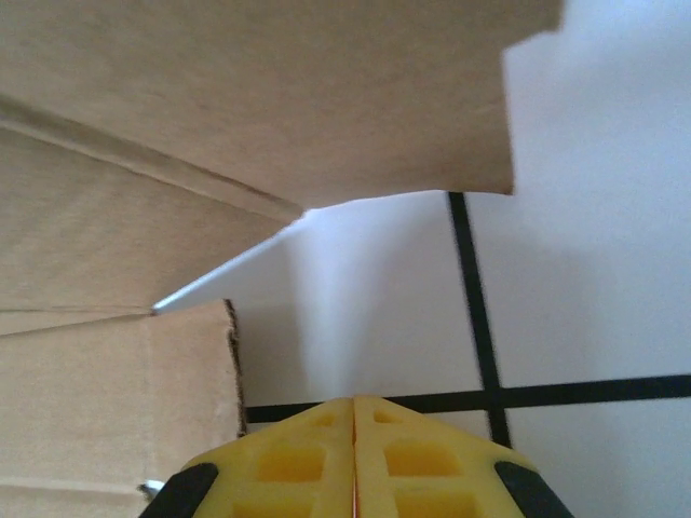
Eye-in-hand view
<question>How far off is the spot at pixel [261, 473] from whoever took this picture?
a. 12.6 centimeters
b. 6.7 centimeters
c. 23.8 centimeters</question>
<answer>b.</answer>
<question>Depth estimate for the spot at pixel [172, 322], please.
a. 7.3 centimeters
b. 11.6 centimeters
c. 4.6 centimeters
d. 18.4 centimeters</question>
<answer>b.</answer>
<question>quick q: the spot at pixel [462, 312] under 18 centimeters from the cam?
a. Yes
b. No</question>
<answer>a.</answer>
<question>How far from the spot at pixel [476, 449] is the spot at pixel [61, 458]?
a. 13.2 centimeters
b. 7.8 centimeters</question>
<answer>a.</answer>
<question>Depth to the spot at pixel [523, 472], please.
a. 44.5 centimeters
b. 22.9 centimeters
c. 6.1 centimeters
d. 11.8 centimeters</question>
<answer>c.</answer>
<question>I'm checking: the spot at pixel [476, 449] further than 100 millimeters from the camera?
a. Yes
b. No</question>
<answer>b.</answer>
